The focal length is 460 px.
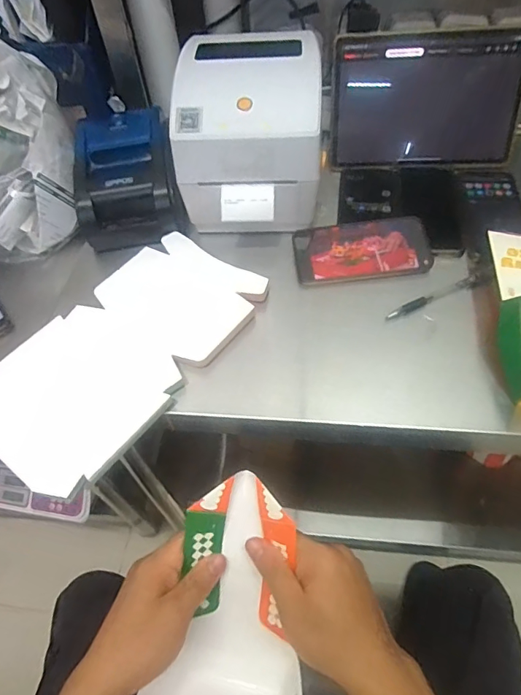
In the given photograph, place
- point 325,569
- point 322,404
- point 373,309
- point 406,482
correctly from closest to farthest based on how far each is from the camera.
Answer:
point 325,569
point 322,404
point 373,309
point 406,482

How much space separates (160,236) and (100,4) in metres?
0.322

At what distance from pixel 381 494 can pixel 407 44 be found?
93.1cm

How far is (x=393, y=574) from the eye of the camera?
3.488 feet

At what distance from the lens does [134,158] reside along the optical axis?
23.43 inches

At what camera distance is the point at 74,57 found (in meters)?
0.648

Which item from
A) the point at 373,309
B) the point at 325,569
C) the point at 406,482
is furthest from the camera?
the point at 406,482

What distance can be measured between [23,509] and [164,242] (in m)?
0.760

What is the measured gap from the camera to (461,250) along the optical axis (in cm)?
56.7

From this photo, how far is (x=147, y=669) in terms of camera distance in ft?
1.126

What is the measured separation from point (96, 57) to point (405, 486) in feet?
3.486

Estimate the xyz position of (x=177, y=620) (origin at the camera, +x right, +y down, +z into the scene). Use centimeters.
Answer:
(-6.4, 21.0, 35.1)

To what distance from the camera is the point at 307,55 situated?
0.533 metres

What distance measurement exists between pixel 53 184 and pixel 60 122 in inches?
3.62

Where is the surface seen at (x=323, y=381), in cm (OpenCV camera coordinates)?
(6.6, 3.6, 48.1)

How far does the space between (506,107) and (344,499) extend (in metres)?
0.881

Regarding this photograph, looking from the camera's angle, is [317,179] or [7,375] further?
[317,179]

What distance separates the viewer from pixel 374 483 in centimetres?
112.4

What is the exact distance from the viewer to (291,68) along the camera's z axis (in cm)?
52.2

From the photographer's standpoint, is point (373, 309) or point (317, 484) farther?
point (317, 484)

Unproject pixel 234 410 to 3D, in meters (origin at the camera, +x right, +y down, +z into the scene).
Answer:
(-0.027, 0.066, 0.477)

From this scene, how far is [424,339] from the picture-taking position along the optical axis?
0.498 m

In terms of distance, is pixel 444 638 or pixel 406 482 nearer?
pixel 444 638
